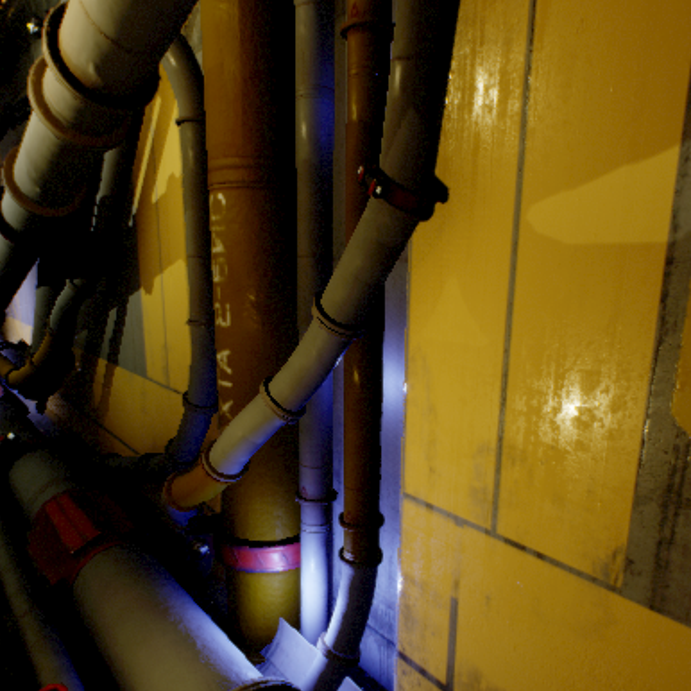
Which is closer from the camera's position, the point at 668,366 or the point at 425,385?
the point at 668,366

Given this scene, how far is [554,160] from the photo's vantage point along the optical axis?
239 cm

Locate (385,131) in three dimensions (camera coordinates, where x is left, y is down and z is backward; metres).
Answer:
(-0.18, -0.90, -2.57)

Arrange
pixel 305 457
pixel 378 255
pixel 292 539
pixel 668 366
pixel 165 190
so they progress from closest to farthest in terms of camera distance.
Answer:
pixel 668 366 → pixel 378 255 → pixel 305 457 → pixel 292 539 → pixel 165 190

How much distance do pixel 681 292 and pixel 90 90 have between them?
11.0 ft

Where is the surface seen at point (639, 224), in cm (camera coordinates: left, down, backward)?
(-108, -43, -212)

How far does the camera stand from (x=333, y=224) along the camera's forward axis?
4.35 m

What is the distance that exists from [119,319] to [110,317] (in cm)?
38

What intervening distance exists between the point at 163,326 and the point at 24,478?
2.91 meters

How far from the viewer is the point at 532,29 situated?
244 centimetres

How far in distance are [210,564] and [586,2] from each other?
526 centimetres

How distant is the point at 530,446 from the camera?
2.54 metres

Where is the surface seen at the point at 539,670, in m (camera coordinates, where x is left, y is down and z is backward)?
(-0.93, 1.55, -2.55)

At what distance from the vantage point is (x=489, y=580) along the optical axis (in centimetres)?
277

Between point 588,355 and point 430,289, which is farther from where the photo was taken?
point 430,289

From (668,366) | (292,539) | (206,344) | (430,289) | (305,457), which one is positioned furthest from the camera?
(206,344)

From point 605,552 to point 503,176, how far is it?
167 centimetres

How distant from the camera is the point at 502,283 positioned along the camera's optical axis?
2.62 metres

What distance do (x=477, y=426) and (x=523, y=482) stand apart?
14.0 inches

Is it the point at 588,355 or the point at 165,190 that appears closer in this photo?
the point at 588,355

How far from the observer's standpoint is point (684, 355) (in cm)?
200

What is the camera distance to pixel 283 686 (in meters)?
3.23

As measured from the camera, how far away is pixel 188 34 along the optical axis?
498 cm
